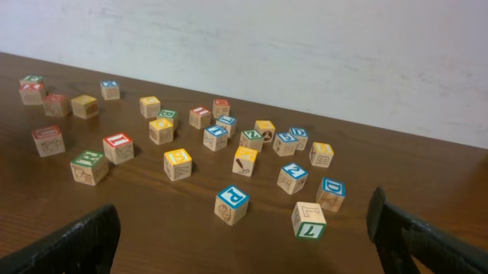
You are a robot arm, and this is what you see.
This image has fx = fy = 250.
The side offset from the fingertips to the yellow block near [177, 156] works out to 91mm to the left.
Measured at the fingertips, my distance to the cube near [48, 136] is 363mm.
